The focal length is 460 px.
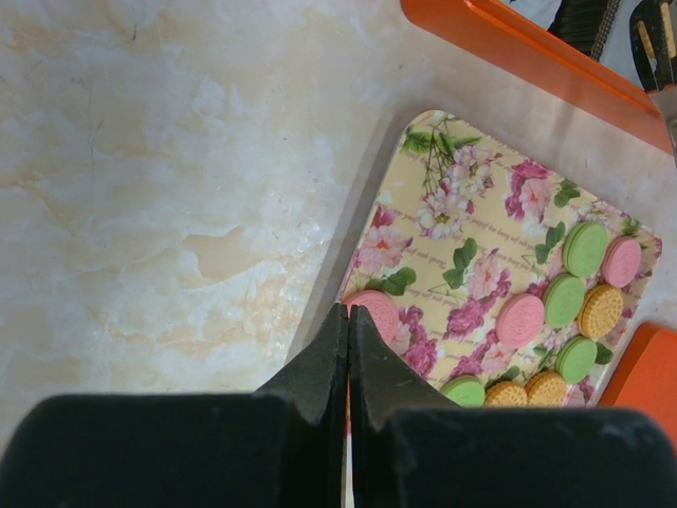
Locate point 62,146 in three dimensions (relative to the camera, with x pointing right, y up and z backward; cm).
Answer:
(-12.2, 4.7, -20.3)

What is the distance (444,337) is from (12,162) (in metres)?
0.271

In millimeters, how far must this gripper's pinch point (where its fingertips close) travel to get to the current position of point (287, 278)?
123

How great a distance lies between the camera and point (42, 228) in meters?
0.208

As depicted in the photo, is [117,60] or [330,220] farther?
[330,220]

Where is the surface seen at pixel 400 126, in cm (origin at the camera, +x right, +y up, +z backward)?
(3.7, 7.5, -26.9)

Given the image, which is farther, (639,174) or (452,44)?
(639,174)

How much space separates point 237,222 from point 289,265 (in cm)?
4.0

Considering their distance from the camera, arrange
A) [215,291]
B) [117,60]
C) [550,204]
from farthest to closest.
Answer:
[550,204] → [215,291] → [117,60]

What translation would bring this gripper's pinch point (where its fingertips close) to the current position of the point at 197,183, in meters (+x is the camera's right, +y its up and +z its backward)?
(-0.074, 0.055, -0.082)

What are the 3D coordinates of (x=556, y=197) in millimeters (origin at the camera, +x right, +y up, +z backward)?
(163, 42, -335)

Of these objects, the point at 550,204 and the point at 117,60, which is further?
the point at 550,204

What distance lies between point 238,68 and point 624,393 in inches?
18.95

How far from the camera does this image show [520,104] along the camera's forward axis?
30.1 centimetres

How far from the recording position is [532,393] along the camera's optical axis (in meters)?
0.377

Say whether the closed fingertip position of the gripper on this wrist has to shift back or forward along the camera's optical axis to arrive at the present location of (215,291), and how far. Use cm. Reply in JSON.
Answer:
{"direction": "forward", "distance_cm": 10.2}

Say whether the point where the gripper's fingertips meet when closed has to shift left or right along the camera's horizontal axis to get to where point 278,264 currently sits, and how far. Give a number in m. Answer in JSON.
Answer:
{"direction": "left", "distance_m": 0.038}

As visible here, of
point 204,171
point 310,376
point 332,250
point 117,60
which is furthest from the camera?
point 332,250

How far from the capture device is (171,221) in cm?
23.1

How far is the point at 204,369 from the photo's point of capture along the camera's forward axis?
26.2 centimetres

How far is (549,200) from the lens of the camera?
33.4 cm

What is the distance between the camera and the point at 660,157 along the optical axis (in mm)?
381

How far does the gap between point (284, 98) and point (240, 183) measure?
0.049m

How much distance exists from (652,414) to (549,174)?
1.208 ft

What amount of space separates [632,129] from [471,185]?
15.0cm

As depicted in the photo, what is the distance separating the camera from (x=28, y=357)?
0.727ft

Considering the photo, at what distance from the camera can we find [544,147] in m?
0.322
